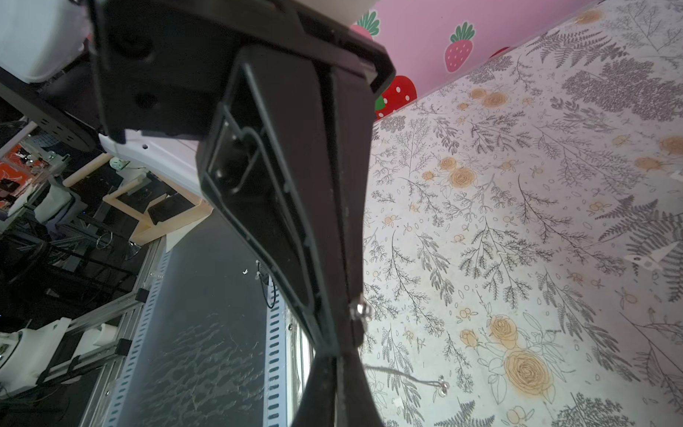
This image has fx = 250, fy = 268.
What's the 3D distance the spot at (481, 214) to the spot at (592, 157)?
15.7 cm
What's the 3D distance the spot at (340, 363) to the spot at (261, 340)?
40.5 cm
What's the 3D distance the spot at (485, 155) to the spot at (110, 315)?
95.1 cm
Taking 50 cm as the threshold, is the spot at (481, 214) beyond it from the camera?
no
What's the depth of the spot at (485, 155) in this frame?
43.0 cm
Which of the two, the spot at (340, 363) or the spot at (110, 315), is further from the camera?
the spot at (110, 315)
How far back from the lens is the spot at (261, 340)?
42.4 cm
